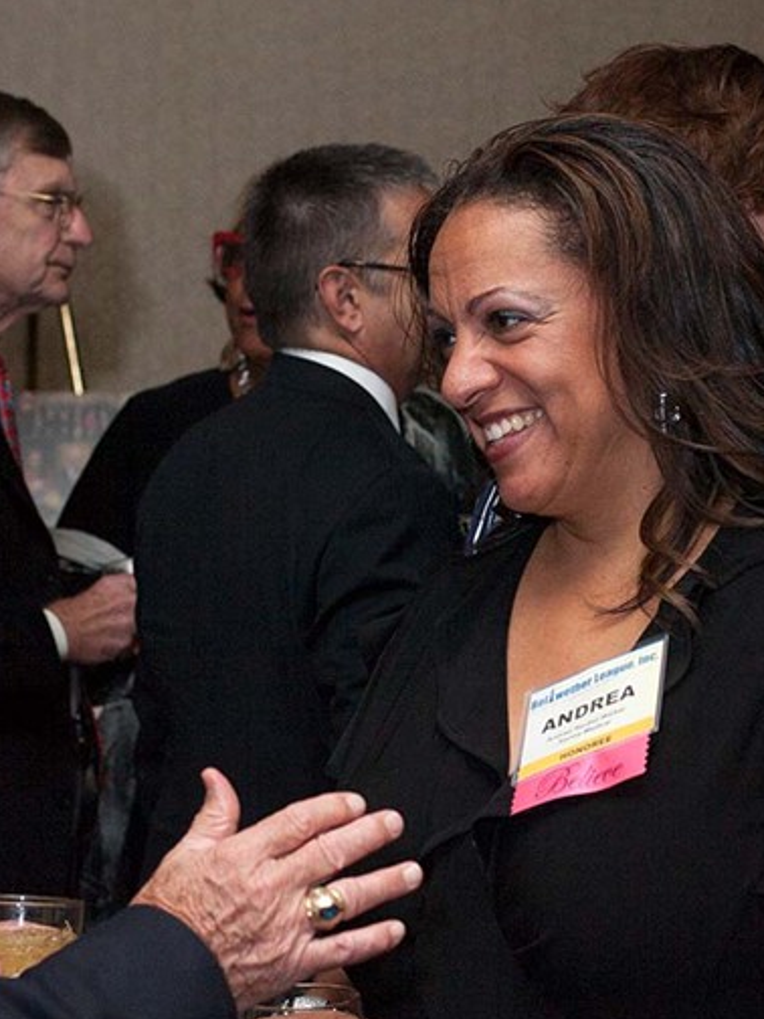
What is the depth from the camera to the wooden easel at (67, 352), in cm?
559.4
